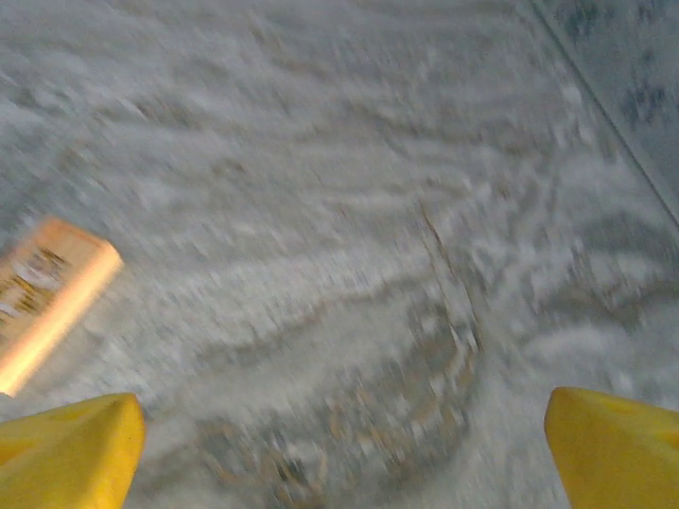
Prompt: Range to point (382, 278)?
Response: Point (382, 278) sits about 7.3 inches away.

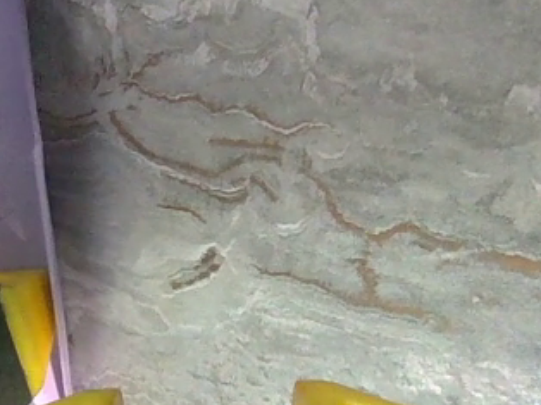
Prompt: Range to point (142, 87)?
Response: Point (142, 87) sits about 6.8 inches away.

